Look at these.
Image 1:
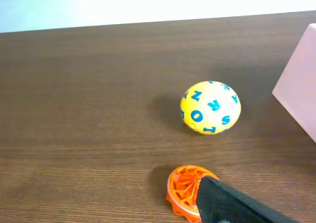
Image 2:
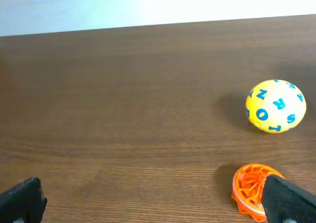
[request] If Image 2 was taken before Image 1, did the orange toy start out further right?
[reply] Yes.
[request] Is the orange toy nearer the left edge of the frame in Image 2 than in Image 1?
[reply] No.
